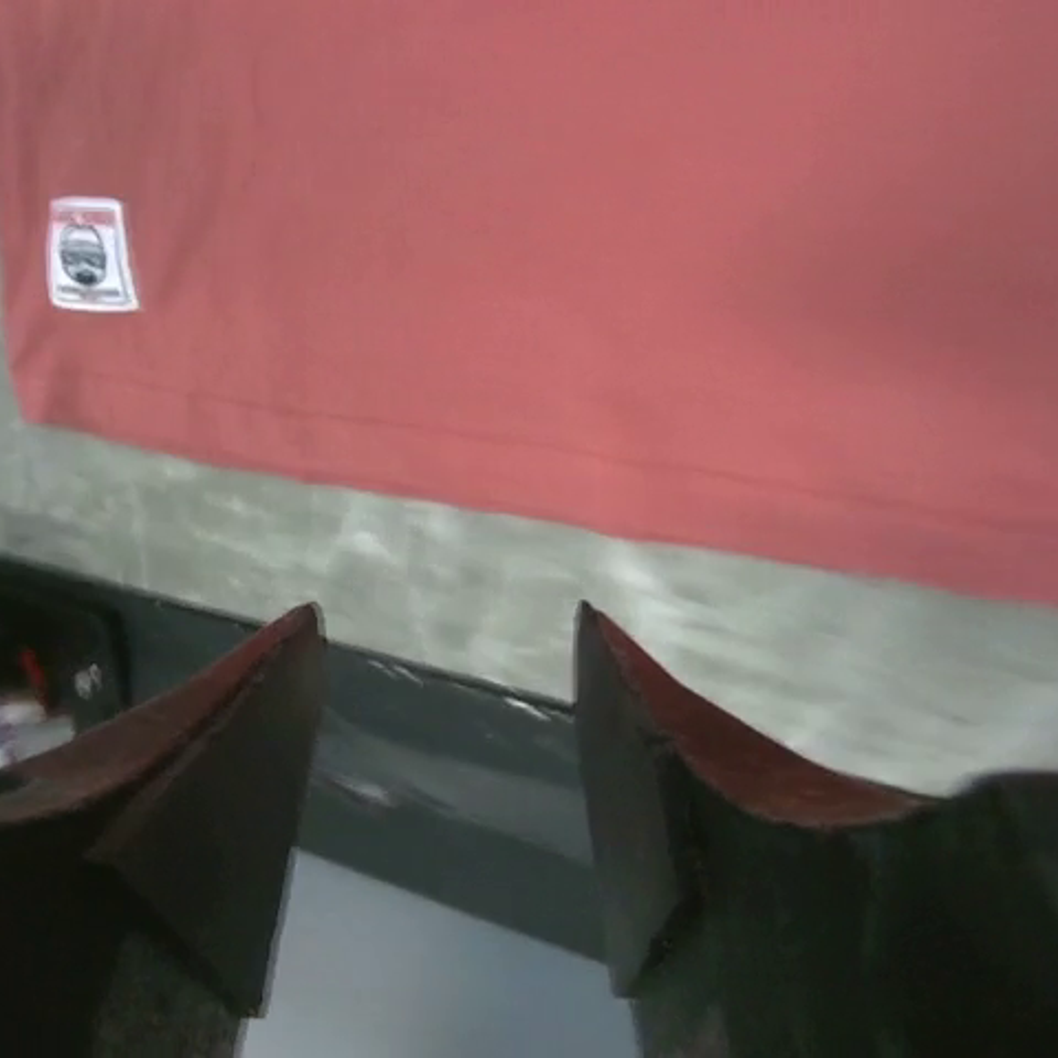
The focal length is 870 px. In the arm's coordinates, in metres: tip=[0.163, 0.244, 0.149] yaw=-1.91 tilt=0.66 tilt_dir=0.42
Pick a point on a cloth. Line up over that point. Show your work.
Cloth: pixel (783, 281)
Spot straight below the gripper: (680, 424)
Error right in the image ≈ 0.025 m
Error up in the image ≈ 0.044 m
Image right, in the arm's axes = (cos(yaw), sin(yaw)) = (cos(-1.91), sin(-1.91)) = (-0.333, -0.943)
Image up, in the arm's axes = (-sin(yaw), cos(yaw)) = (0.943, -0.333)
Move = error right · image right + error up · image up = 0.025 · (-0.333, -0.943) + 0.044 · (0.943, -0.333) = (0.033, -0.038) m
Goal = tip + move = (0.163, 0.244) + (0.033, -0.038) = (0.196, 0.206) m
Distance to move = √(0.033² + (-0.038)²) = 0.050 m
Lined up before the move (within 0.02 m)? 0.050 ≥ 0.02, so no
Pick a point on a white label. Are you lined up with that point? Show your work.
White label: pixel (89, 252)
Spot straight below the gripper: (680, 424)
Error right in the image ≈ -0.241 m
Error up in the image ≈ 0.039 m
Image right, in the arm's axes = (cos(yaw), sin(yaw)) = (cos(-1.91), sin(-1.91)) = (-0.333, -0.943)
Image up, in the arm's axes = (-sin(yaw), cos(yaw)) = (0.943, -0.333)
Move = error right · image right + error up · image up = -0.241 · (-0.333, -0.943) + 0.039 · (0.943, -0.333) = (0.117, 0.214) m
Goal = tip + move = (0.163, 0.244) + (0.117, 0.214) = (0.280, 0.458) m
Distance to move = √(0.117² + 0.214²) = 0.244 m
Lined up (within 0.02 m)? 0.244 ≥ 0.02, so no
